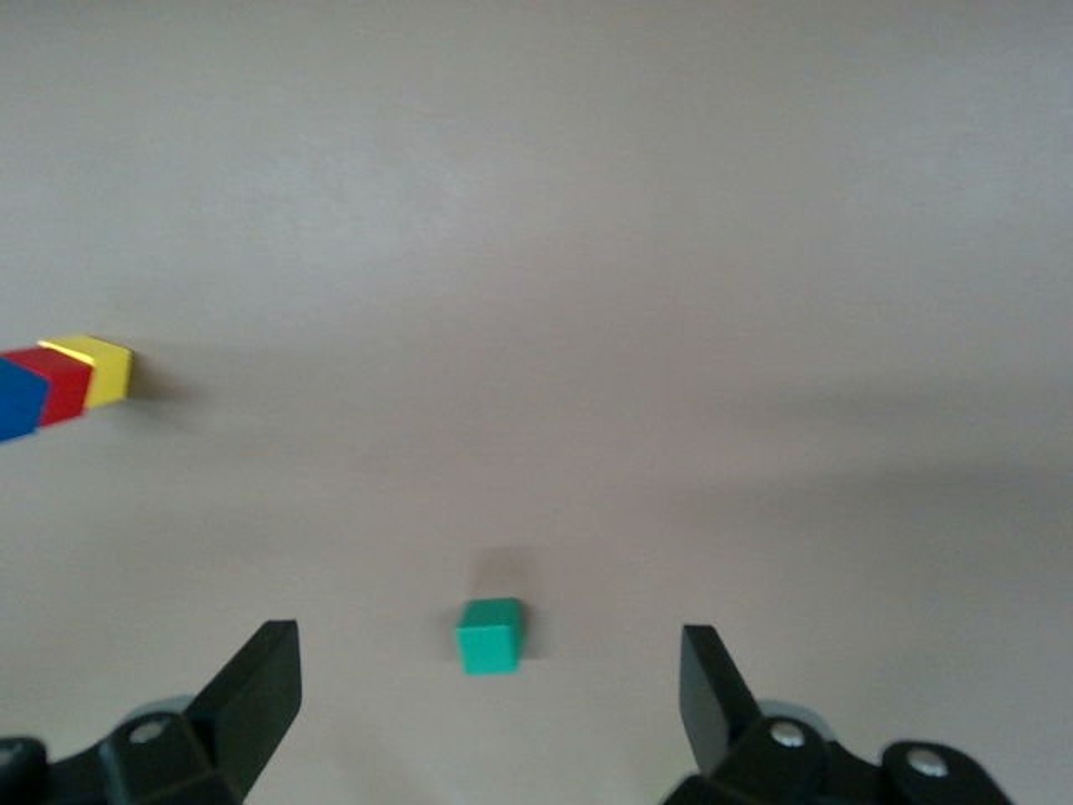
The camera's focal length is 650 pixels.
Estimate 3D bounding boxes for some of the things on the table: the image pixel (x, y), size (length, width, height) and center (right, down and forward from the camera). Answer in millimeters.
- teal cube: [490, 633]; [52, 50, 52]; [-40, 215, 605] mm

